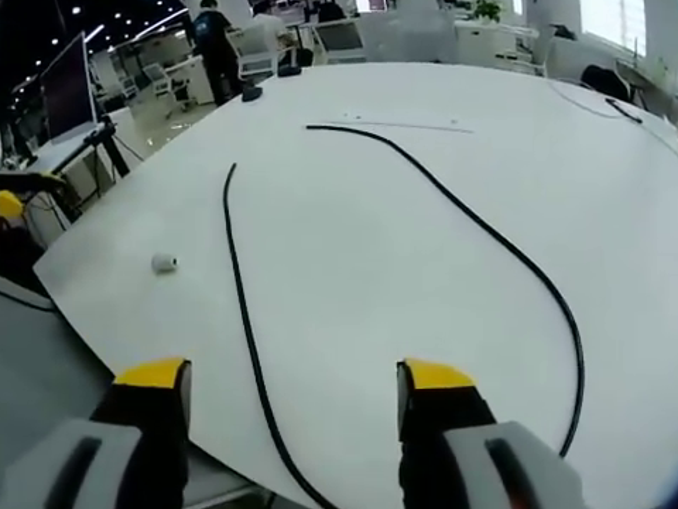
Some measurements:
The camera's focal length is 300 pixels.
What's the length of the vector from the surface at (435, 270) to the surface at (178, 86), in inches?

186.5

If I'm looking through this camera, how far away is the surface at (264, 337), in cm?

25.7

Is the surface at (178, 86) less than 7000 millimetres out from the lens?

yes

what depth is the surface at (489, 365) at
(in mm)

209

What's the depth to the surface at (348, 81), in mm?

797

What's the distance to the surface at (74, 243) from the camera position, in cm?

41.1

